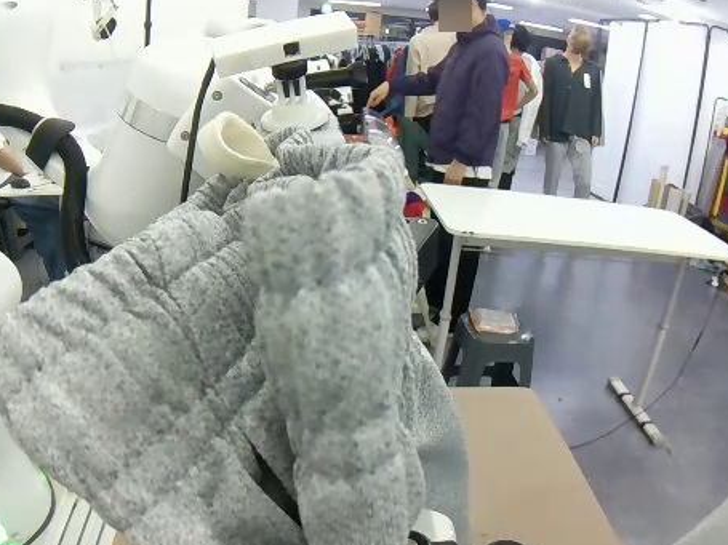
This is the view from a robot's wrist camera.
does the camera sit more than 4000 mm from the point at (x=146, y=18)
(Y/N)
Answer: N
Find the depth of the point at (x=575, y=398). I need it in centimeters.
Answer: 236.5 cm
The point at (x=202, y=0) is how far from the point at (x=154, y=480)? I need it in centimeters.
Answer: 368.7 cm
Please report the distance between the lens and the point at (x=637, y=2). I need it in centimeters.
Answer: 469.1 cm
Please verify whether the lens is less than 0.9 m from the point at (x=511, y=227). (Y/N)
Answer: N
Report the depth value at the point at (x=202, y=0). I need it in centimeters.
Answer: 320.6 cm
